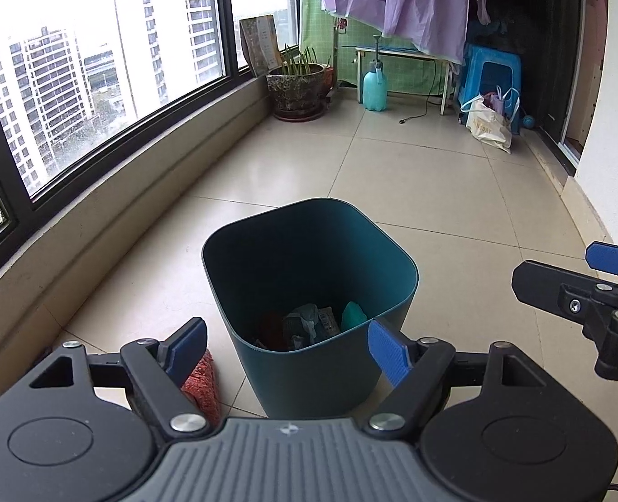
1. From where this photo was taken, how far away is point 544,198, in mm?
1074 mm.
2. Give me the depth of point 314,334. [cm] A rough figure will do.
52 cm.
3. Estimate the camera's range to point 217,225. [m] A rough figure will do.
0.96 m.
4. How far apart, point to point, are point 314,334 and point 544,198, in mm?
1111 mm.
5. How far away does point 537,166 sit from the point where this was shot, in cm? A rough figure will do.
128 cm.
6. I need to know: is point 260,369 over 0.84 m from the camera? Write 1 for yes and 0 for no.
0
